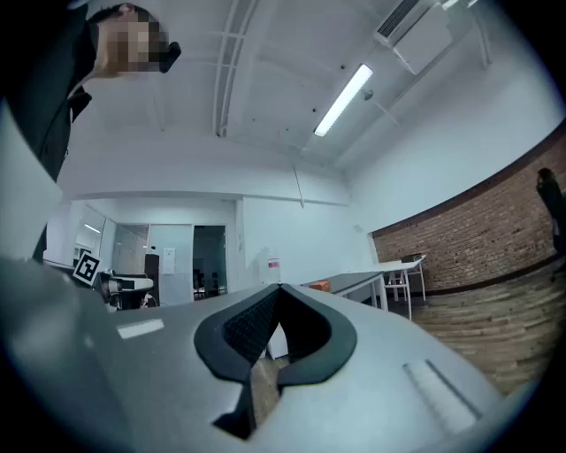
Find the distance between point <208, 200> and the camera. Report lengths in metres. Leave out the unit. Answer: 3.24
dist point <208, 200> to point <180, 231>? Report lengths in metres. Leave out the unit. Answer: 1.05
need distance point <210, 212> to point <294, 125>
Report lengths in metres. Leave out the unit. Answer: 2.78
